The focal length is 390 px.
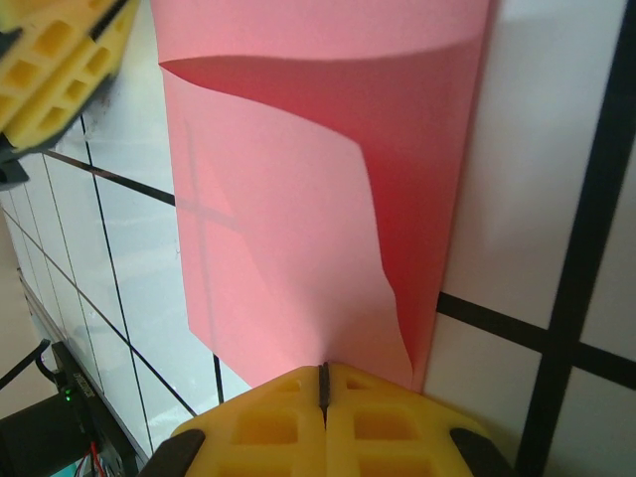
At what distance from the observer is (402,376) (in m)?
0.078

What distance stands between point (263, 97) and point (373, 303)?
0.050 meters

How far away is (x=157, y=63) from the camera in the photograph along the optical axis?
0.376 feet

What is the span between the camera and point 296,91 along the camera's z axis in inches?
3.08

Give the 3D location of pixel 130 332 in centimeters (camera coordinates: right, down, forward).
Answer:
(-10.2, 4.9, 21.4)

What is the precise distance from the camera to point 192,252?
13.2 centimetres

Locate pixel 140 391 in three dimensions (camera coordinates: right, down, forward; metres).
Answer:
(-0.107, 0.089, 0.235)

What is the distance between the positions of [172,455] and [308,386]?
0.095 feet

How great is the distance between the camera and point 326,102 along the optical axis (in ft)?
0.241

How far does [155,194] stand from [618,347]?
13.6cm

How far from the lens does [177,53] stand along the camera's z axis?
10.5 cm

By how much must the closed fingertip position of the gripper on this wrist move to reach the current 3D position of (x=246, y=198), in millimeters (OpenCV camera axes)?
(-20, -46, 8)

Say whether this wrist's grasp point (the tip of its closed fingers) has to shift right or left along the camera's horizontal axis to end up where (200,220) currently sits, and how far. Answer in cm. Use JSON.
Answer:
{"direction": "left", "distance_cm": 3.8}

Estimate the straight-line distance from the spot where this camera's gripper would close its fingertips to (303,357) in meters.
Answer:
0.011

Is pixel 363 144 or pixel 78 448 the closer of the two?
pixel 363 144

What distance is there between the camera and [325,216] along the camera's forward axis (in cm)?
8.2

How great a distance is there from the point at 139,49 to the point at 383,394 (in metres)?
0.120

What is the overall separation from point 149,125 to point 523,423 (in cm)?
13.0

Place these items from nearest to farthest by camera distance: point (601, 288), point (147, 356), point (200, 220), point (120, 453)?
point (601, 288) < point (200, 220) < point (147, 356) < point (120, 453)

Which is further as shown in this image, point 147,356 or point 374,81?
point 147,356

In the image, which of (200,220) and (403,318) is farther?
(200,220)

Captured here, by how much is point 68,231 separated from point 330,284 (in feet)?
0.794

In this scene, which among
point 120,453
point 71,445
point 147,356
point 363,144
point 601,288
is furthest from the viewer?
point 71,445

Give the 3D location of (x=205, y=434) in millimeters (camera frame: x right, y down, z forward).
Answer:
(-18, 30, 62)

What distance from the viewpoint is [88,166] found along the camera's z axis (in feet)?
0.621

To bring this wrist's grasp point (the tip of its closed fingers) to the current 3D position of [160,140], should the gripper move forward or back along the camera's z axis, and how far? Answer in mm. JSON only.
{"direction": "forward", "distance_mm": 33}

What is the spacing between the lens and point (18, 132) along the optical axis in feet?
0.359
